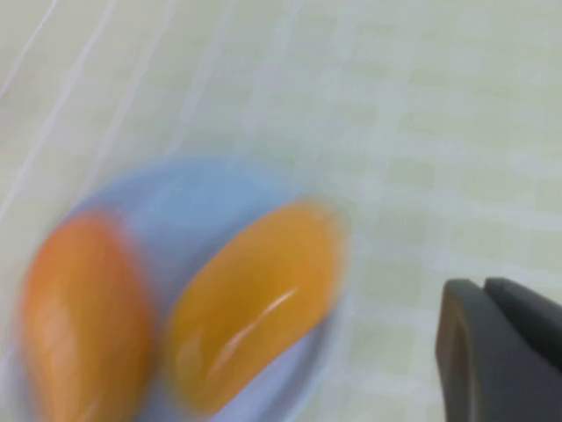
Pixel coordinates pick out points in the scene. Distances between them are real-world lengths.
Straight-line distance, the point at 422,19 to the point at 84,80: 273 millimetres.
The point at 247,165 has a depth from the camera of 371 millimetres.
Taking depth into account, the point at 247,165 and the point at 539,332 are 291 millimetres apart.
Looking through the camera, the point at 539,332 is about 92 millimetres away.
